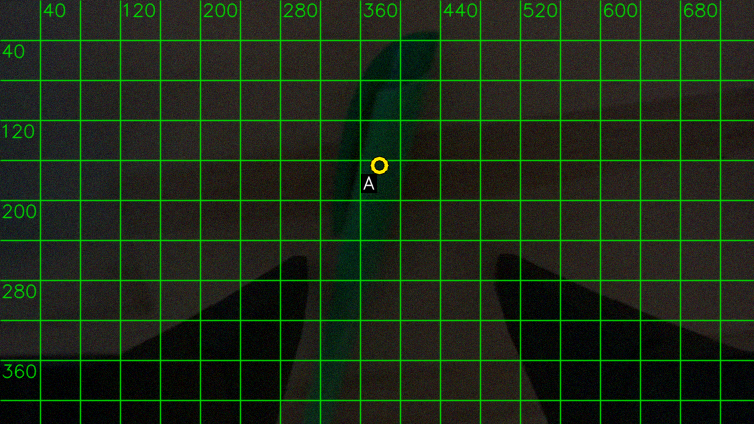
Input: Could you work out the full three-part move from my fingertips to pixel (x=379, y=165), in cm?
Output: 0.9 cm to the left / 3.3 cm up / 0.2 cm back
